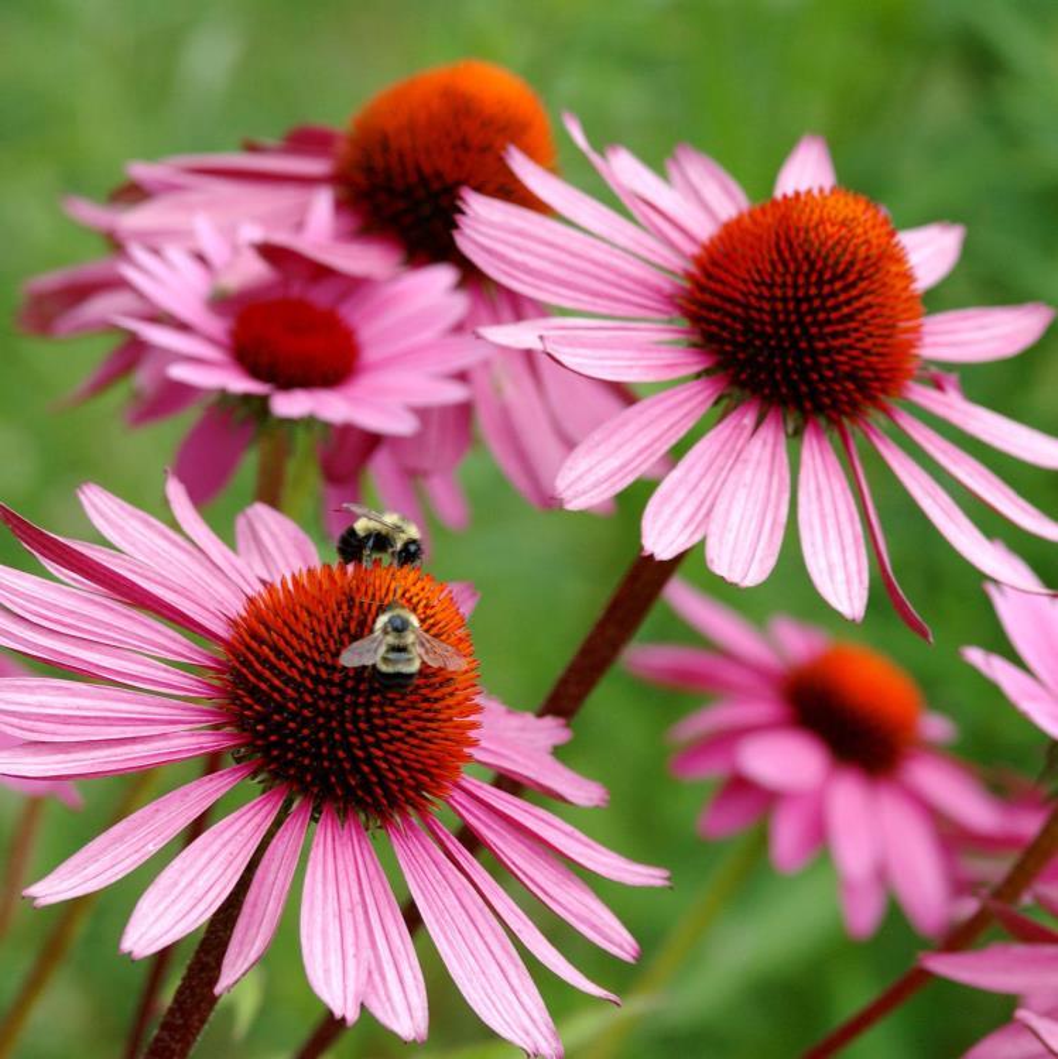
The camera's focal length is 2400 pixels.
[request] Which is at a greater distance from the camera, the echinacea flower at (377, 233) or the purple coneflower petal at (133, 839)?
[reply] The echinacea flower.
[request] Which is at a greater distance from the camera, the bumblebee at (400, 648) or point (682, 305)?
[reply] Point (682, 305).
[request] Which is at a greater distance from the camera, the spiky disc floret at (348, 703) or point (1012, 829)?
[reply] Point (1012, 829).
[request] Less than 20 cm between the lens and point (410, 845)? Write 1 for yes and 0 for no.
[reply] 0
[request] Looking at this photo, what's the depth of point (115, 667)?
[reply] 29.8 cm.
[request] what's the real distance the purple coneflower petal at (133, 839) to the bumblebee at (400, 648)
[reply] 4.1 cm.
